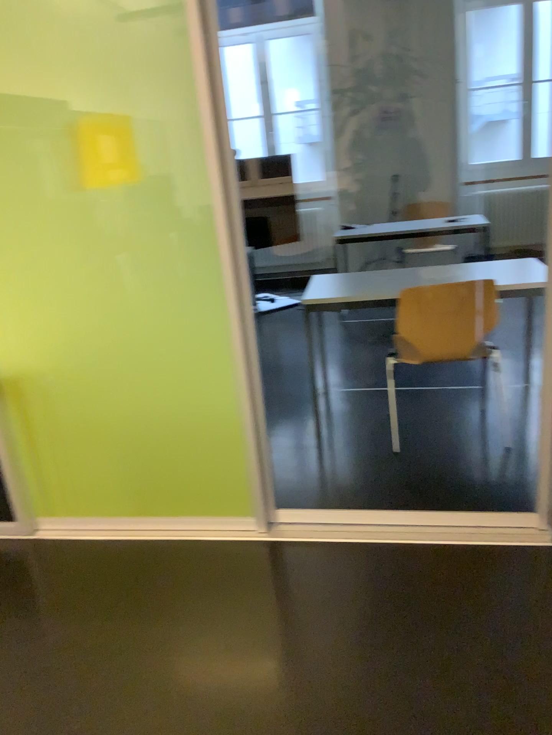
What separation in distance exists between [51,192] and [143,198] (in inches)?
13.0

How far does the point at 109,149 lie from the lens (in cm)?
203

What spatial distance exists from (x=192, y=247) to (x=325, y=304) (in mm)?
1125

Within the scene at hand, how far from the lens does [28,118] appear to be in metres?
2.04

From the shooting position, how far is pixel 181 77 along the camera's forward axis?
6.25 feet

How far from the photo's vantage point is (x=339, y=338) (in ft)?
15.3

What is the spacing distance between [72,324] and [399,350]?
1.46 m

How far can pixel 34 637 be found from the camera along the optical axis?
201 centimetres

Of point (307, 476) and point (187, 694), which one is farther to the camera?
point (307, 476)

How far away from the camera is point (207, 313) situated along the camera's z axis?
2.17 meters

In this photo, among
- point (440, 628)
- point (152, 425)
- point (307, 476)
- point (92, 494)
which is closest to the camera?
point (440, 628)

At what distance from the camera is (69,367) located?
2334mm

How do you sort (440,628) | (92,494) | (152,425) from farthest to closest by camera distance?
(92,494), (152,425), (440,628)

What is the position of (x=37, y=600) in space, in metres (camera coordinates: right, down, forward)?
(-0.85, 0.86, 2.18)

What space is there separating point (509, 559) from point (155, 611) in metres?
1.23

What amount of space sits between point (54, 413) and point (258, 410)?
816 millimetres

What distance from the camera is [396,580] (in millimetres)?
2082

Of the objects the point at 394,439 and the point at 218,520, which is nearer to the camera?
the point at 218,520

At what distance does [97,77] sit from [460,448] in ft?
7.12

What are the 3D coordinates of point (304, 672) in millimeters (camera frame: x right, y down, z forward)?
(86, 891, 1744)

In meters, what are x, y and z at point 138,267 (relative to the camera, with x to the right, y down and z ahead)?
(-0.48, -0.33, 2.16)

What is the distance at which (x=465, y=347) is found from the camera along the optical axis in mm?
2799

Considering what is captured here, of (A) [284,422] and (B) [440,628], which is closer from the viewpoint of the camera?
(B) [440,628]
